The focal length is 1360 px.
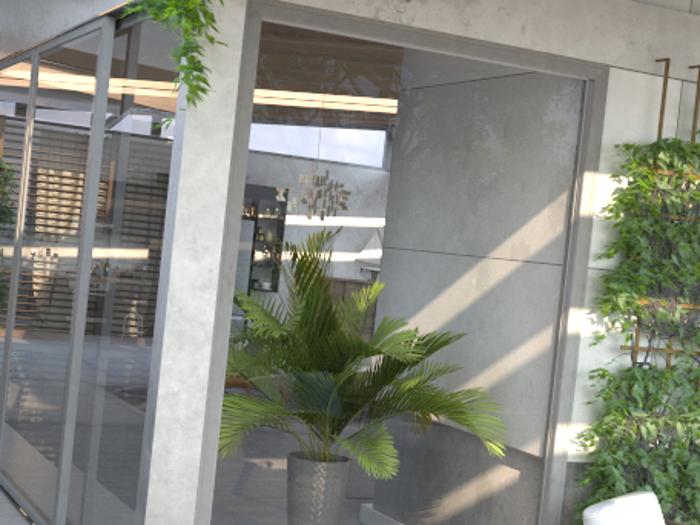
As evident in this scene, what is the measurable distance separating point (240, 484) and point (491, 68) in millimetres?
2180

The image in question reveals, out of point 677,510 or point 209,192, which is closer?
point 209,192

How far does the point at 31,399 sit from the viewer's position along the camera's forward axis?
7959 millimetres

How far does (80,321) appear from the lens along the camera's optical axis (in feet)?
23.3

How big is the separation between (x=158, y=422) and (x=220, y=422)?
0.27 meters

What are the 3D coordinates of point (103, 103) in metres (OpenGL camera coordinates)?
(-1.25, 0.81, -7.08)

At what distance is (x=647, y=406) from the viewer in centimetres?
630

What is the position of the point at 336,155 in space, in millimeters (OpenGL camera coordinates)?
(-54, 462, -5935)

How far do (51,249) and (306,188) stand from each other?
2451 mm

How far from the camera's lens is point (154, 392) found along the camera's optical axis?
5665mm

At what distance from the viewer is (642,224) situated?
20.6 ft

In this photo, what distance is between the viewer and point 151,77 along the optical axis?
652 cm

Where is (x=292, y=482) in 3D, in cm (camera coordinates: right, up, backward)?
(-25, -96, -593)

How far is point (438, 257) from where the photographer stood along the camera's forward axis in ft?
20.2

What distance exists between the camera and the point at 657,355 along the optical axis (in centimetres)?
665

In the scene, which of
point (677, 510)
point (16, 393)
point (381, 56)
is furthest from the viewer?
point (16, 393)

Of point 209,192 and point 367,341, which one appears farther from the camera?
point 367,341

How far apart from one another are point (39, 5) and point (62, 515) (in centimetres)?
336

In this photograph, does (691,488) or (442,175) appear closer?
(442,175)

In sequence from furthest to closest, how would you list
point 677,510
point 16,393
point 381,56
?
1. point 16,393
2. point 677,510
3. point 381,56

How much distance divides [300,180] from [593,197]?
1.47m

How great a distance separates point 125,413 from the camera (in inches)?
252

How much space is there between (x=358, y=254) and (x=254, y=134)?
70 cm
